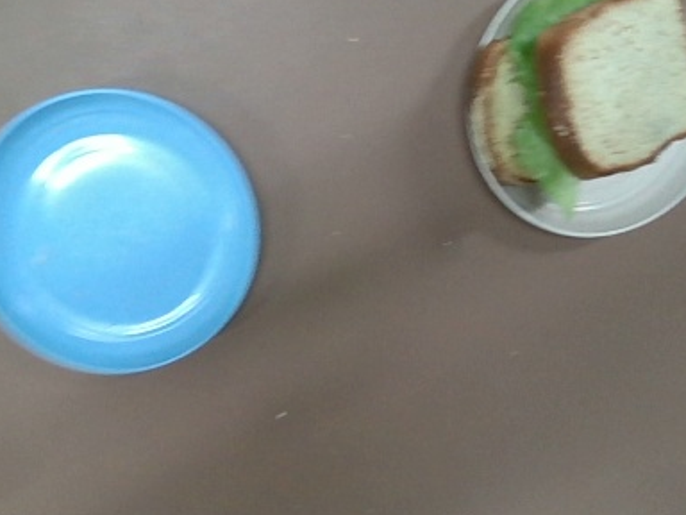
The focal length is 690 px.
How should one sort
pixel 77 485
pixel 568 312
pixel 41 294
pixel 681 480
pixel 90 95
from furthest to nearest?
pixel 681 480 → pixel 568 312 → pixel 77 485 → pixel 41 294 → pixel 90 95

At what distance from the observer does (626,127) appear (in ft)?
1.487

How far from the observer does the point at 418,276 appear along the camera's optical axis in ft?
1.766

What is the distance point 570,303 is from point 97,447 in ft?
1.276

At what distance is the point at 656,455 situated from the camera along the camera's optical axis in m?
0.611

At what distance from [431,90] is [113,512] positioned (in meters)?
0.406

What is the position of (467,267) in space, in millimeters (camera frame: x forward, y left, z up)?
(544, -94, -8)

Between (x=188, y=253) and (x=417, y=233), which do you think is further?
(x=417, y=233)

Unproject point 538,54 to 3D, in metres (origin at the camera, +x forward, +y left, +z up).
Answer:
(0.451, -0.122, 0.128)

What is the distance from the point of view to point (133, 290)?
1.607 feet

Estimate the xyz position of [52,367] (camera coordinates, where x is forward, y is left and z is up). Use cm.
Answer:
(49.8, 21.7, -8.2)

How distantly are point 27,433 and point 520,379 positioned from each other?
39.0 cm

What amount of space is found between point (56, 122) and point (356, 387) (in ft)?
0.970

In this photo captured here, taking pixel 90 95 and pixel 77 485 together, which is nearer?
pixel 90 95

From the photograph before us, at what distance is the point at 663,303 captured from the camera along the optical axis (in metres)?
0.582

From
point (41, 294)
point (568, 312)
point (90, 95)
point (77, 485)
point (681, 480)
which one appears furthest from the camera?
point (681, 480)

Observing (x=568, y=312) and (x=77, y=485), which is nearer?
(x=77, y=485)

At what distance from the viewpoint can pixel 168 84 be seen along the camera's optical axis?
475 millimetres

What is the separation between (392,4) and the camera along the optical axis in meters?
0.494

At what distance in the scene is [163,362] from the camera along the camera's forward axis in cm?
48.8

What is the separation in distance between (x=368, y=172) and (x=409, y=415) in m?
0.198

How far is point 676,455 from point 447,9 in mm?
420

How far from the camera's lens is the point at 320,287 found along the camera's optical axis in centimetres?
52.5
